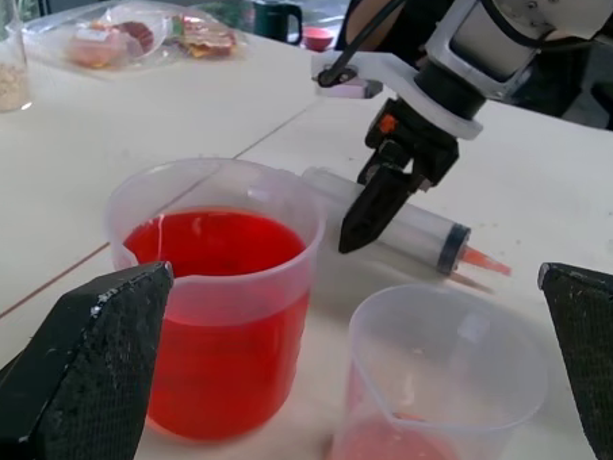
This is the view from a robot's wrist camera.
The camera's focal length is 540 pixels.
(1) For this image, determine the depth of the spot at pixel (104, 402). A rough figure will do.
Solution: Approximately 7 centimeters
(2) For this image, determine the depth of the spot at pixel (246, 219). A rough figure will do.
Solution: Approximately 27 centimeters
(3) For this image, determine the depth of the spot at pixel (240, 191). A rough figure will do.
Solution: Approximately 27 centimeters
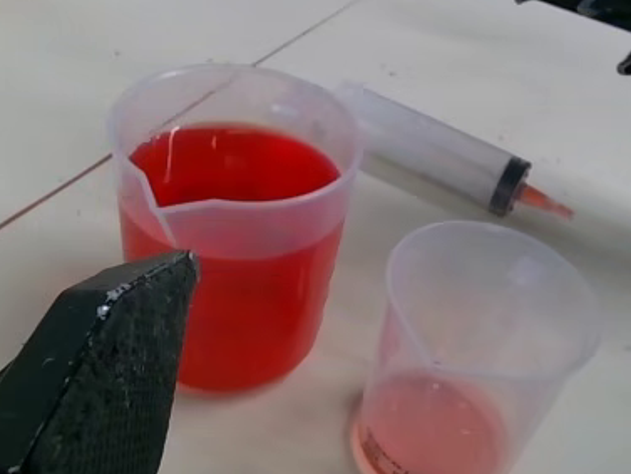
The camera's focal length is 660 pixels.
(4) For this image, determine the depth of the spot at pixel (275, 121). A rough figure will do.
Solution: Approximately 28 centimeters
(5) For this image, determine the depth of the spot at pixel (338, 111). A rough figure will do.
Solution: Approximately 27 centimeters
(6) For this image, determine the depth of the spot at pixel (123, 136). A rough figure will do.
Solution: Approximately 24 centimeters
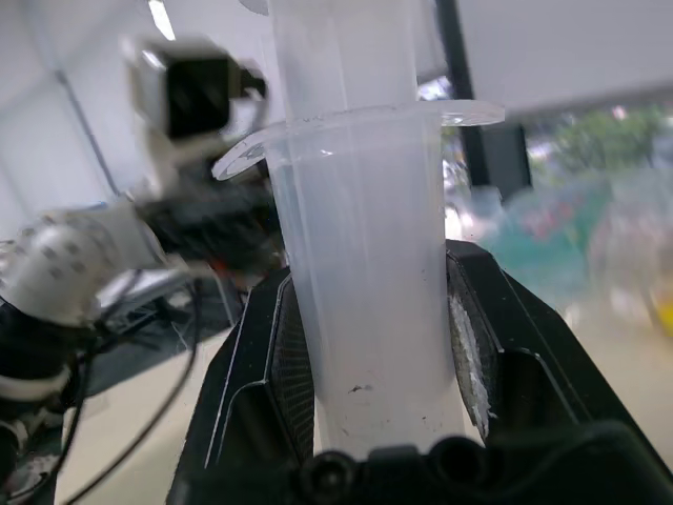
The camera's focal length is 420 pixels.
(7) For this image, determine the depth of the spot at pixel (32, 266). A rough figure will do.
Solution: Approximately 23 centimeters
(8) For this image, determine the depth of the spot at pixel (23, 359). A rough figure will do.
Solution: Approximately 25 centimeters
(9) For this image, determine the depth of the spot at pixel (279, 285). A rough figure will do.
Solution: Approximately 8 centimeters
